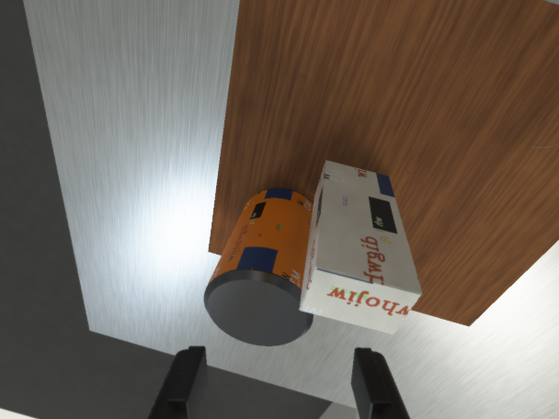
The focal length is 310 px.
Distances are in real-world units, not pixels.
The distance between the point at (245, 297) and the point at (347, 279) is 73 mm.
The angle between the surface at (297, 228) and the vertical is 0°.
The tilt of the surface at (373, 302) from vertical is 90°.
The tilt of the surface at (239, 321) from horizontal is 0°.
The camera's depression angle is 56°.
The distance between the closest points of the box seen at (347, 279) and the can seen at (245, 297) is 5 mm.
